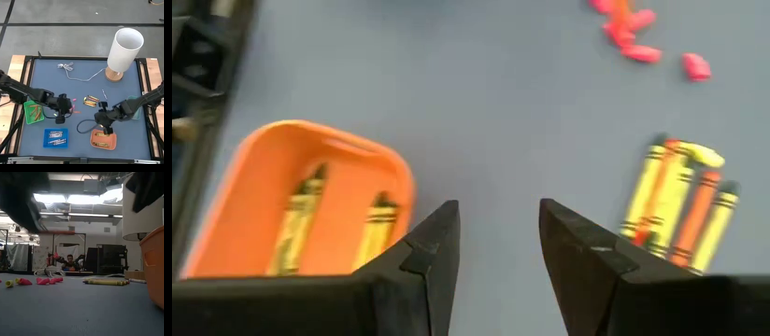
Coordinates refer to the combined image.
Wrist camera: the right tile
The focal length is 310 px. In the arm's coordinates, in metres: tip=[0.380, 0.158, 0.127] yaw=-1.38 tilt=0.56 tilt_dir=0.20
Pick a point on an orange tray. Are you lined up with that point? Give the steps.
Orange tray: pixel (265, 186)
Where the gripper would land: (485, 223)
Offset right in the image: about -0.146 m
Offset up in the image: about 0.023 m
Image right, in the arm's axes = (cos(yaw), sin(yaw)) = (cos(-1.38), sin(-1.38)) = (0.190, -0.982)
Image up, in the arm's axes = (-sin(yaw), cos(yaw)) = (0.982, 0.190)
Move = offset right * image right + offset up * image up = -0.146 * (0.190, -0.982) + 0.023 * (0.982, 0.190) = (-0.005, 0.148) m
New position = tip + move = (0.380, 0.158) + (-0.005, 0.148) = (0.375, 0.306) m
Length of the move = sqrt((-0.005)^2 + 0.148^2) = 0.148 m
Lined up (within 0.02 m)? 0.148 >= 0.02, so no
